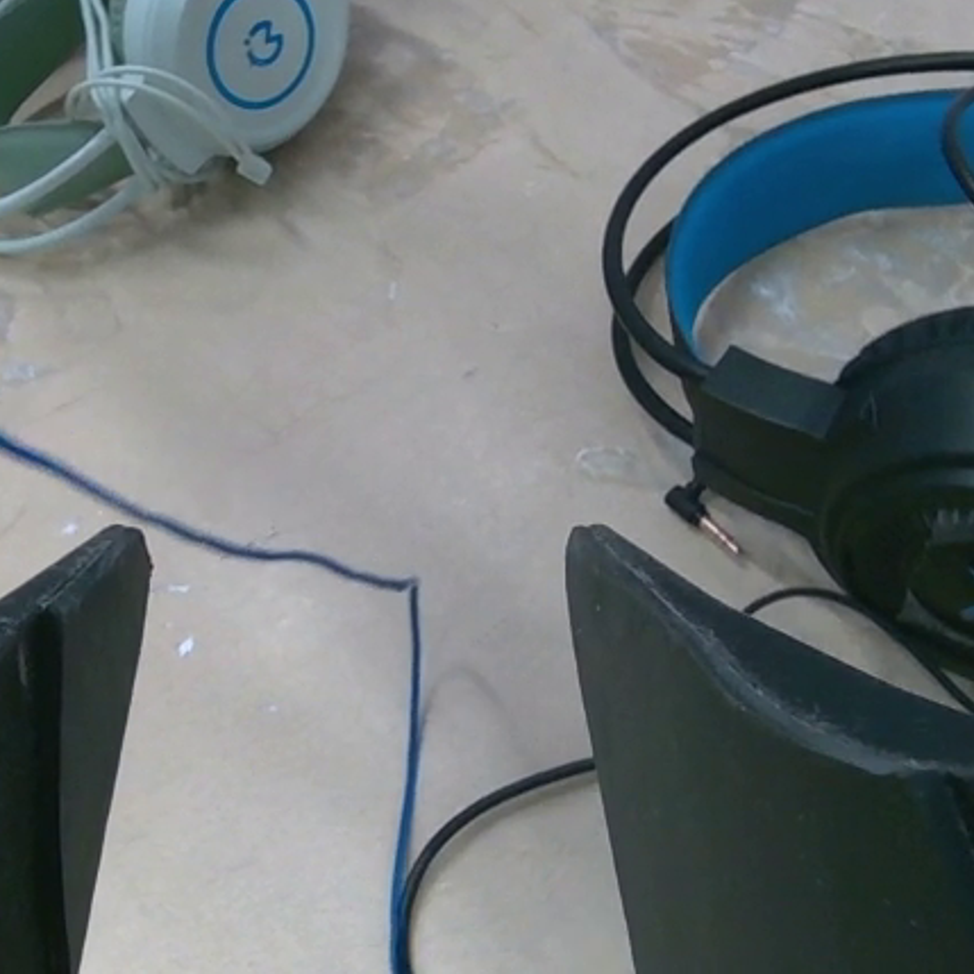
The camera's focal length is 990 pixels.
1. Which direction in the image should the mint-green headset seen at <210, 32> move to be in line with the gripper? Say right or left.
right
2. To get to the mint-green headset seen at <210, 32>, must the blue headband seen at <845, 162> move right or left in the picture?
left
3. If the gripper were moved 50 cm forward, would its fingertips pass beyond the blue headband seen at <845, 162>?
yes
